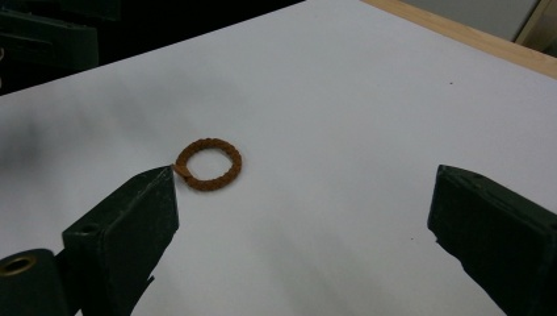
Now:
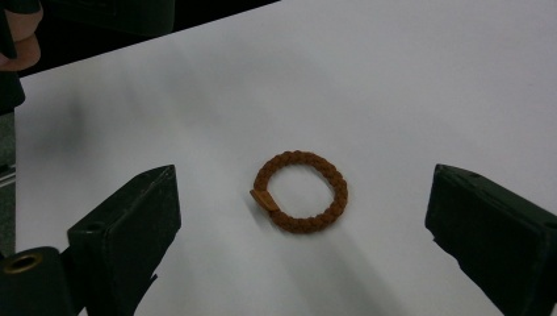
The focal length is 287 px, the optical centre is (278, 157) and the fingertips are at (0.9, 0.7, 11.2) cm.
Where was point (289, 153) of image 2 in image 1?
[202, 140]
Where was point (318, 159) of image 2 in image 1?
[222, 143]
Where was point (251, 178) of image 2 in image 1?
[174, 158]
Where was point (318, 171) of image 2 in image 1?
[223, 151]
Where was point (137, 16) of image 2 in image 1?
[69, 57]
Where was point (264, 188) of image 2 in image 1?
[183, 164]
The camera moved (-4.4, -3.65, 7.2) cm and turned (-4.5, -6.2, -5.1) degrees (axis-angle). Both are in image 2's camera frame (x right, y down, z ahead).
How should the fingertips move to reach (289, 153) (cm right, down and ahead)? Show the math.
In image 1: (202, 140)
Lens distortion: small
Without the rotation = (202, 140) rotated by (4.5, 6.2, 5.1) degrees = (237, 113)
Shift in x = 237 - 289 = -52 px
Pixels from centre = 237 - 278 = -41 px
Depth = (focal length · move right - pixels from centre · move ahead) / shift = (287 · (-4.4) - (-41) · 7.2) / (-52) = (-1262.8 - (-295.2)) / (-52) = -967.6 / (-52) = 18.6 cm
Right of the camera = (x - centre x) · depth / focal length = (289 - 278) · 18.6 / 287 = 0.7 cm
Down from the camera = (y - centre y) · depth / focal length = (153 - 157) · 18.6 / 287 = -0.3 cm
Offset = (right, down, depth) - fingertips = (0.7, -0.3, 18.6) - (0.9, 0.7, 11.2) = (-0.2, -1.0, 7.4) cm
If I closed now, would that point be between the fingertips? no
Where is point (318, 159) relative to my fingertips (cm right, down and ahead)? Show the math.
In image 1: (222, 143)
Lens distortion: small
Without the rotation = (222, 143) rotated by (4.5, 6.2, 5.1) degrees = (256, 117)
Shift in x = 256 - 318 = -62 px
Pixels from centre = 256 - 278 = -22 px
Depth = (focal length · move right - pixels from centre · move ahead) / shift = (287 · (-4.4) - (-22) · 7.2) / (-62) = (-1262.8 - (-158.4)) / (-62) = -1104.4 / (-62) = 17.8 cm
Right of the camera = (x - centre x) · depth / focal length = (318 - 278) · 17.8 / 287 = 2.5 cm
Down from the camera = (y - centre y) · depth / focal length = (159 - 157) · 17.8 / 287 = 0.1 cm
Offset = (right, down, depth) - fingertips = (2.5, 0.1, 17.8) - (0.9, 0.7, 11.2) = (1.6, -0.6, 6.6) cm
If I closed now, would that point be between the fingertips? no
